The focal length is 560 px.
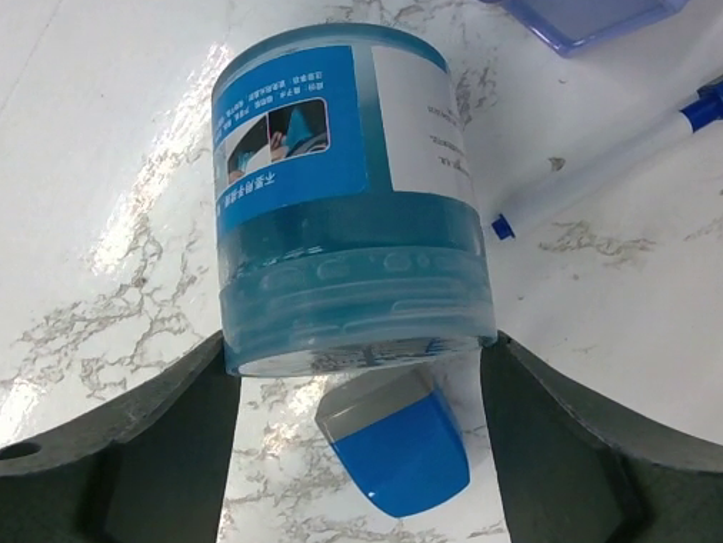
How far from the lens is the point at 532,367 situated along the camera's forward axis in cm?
11.1

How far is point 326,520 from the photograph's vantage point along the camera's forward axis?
232mm

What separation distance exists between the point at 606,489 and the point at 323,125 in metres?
0.084

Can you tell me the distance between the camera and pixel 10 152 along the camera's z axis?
0.207 meters

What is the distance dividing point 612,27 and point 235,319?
0.124 meters

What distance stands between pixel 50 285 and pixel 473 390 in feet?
0.554

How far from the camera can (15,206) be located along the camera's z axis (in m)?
0.212

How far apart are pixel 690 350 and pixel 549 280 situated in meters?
0.060

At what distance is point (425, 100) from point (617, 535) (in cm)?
9.3

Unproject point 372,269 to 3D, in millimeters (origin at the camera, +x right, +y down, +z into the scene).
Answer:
(2, 0, 110)

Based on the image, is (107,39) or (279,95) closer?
(279,95)

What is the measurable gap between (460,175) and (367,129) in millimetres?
26

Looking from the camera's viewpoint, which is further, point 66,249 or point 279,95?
point 66,249

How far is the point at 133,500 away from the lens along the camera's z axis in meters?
0.079

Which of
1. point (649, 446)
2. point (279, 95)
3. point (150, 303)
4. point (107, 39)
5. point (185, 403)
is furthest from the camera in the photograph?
point (150, 303)

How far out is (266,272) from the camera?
115 millimetres

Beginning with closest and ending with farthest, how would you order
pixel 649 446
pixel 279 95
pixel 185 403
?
pixel 649 446 < pixel 185 403 < pixel 279 95

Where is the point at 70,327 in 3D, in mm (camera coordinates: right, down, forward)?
(-115, 22, 221)

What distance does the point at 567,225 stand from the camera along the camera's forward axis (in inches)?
7.81

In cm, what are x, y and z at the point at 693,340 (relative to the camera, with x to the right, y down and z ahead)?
(12.3, 2.6, 20.4)

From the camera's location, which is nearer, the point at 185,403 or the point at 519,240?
the point at 185,403

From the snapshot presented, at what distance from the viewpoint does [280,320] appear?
0.112 metres

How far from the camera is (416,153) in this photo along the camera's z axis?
0.392 feet
